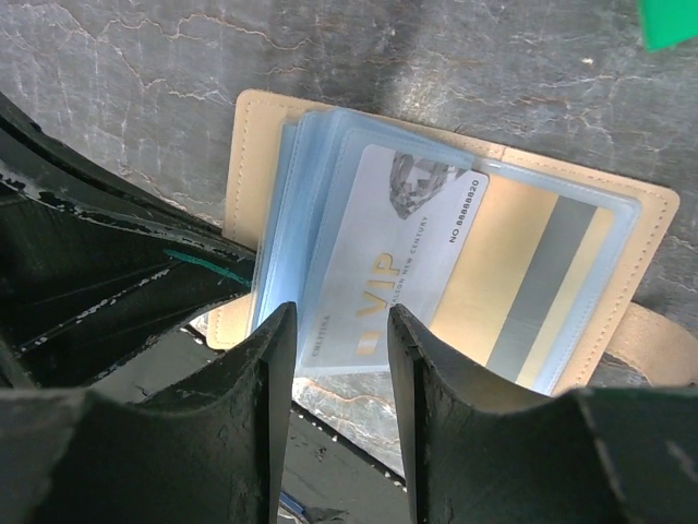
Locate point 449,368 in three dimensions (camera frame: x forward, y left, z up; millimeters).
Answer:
(90, -22, -22)

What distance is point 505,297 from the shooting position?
172 mm

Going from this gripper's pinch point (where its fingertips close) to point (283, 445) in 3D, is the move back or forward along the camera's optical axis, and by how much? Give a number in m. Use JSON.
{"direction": "back", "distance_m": 0.033}

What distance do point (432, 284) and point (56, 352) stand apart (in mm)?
130

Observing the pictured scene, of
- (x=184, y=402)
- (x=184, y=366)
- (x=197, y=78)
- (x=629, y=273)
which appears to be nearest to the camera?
(x=184, y=402)

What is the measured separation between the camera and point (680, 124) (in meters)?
0.137

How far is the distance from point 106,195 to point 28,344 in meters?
0.043

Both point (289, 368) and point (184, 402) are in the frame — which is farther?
point (289, 368)

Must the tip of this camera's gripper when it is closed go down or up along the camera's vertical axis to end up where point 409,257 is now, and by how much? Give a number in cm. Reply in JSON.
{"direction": "up", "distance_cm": 2.0}

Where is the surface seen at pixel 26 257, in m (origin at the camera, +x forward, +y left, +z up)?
(0.109, 0.083, 0.002)

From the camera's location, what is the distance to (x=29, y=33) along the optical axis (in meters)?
0.242

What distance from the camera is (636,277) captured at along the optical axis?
0.152 m

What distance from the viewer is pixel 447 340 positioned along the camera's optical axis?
18.3cm

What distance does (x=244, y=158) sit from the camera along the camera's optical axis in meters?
0.140

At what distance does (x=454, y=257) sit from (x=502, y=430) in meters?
0.129

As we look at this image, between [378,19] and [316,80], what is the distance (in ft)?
0.114

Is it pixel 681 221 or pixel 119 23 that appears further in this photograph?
pixel 119 23

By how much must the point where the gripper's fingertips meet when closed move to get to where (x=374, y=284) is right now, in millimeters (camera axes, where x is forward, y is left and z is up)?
(9, -12, 10)

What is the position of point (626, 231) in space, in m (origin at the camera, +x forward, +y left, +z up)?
(0.150, -0.099, 0.011)

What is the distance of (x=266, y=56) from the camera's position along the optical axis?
188mm

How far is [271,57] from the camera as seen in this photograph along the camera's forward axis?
7.37 inches

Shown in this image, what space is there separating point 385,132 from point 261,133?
0.041 m

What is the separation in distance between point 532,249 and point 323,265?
0.081 metres

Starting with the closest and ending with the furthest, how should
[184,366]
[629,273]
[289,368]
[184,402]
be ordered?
[184,402] → [289,368] → [629,273] → [184,366]

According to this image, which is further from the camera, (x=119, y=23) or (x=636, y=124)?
(x=119, y=23)

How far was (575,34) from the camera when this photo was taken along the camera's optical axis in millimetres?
142

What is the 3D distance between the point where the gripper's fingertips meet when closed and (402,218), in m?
0.040
